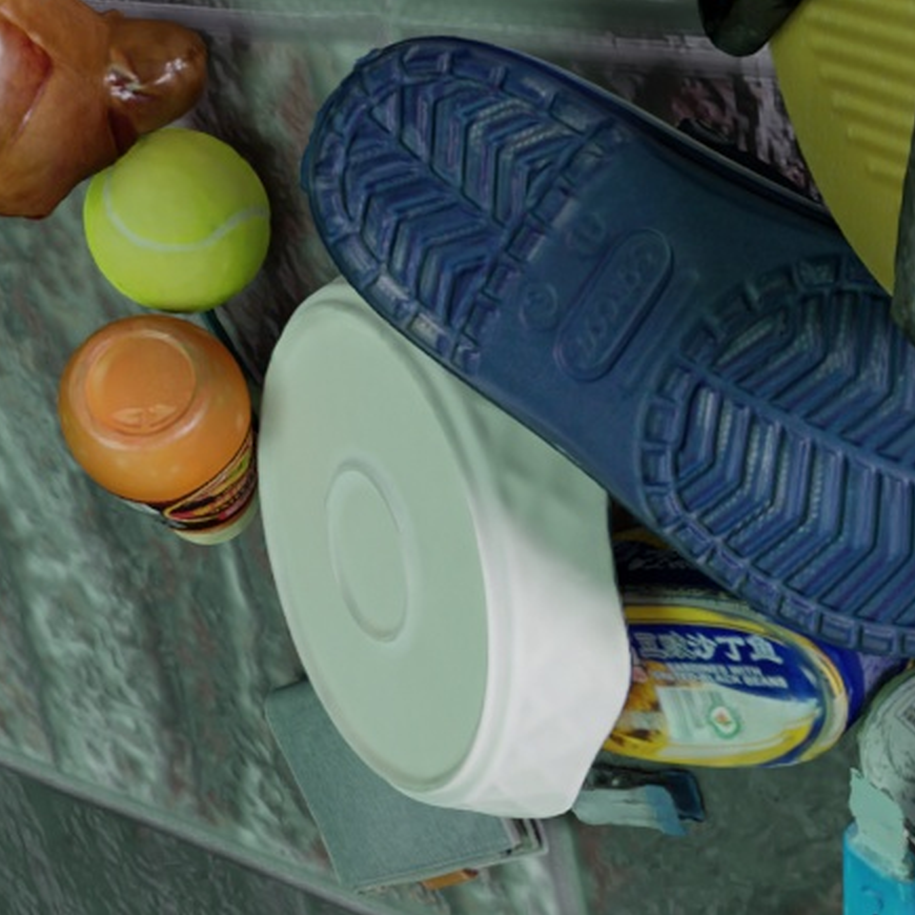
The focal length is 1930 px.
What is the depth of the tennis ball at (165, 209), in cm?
69.4
